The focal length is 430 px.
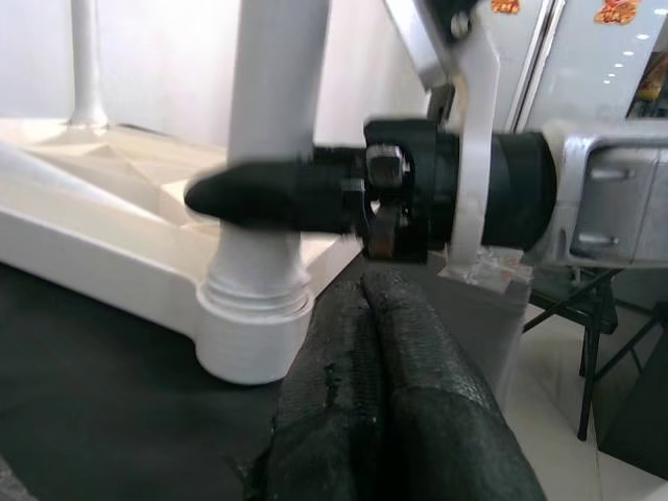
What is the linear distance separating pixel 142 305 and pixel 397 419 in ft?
0.763

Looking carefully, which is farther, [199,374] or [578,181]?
[199,374]

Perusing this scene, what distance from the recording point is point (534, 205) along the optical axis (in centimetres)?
15.3

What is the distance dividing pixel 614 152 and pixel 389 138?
7.7 cm

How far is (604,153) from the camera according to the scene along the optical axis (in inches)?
5.78

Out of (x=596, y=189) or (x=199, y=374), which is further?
(x=199, y=374)

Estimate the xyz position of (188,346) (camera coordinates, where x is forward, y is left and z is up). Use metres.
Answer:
(0.249, 0.087, -0.056)

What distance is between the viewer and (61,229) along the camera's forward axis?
0.260 m

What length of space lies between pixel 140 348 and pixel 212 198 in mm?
112

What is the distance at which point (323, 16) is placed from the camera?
0.170m

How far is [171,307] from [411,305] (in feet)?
0.675

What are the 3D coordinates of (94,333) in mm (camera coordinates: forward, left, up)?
(245, 140, -48)

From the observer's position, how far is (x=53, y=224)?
0.863 ft

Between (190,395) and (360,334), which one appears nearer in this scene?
(360,334)

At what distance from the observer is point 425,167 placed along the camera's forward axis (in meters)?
0.152

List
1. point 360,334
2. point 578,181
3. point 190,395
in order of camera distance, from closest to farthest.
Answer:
1. point 360,334
2. point 578,181
3. point 190,395

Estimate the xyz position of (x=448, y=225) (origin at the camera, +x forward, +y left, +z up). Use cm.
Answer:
(15.6, -4.0, 0.9)

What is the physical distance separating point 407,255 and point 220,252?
99 mm

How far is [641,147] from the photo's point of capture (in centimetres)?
14.4

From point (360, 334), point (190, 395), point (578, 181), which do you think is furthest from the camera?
point (190, 395)

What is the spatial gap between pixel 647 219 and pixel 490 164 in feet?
0.191

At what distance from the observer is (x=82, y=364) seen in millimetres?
223

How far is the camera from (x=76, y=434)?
0.600 feet
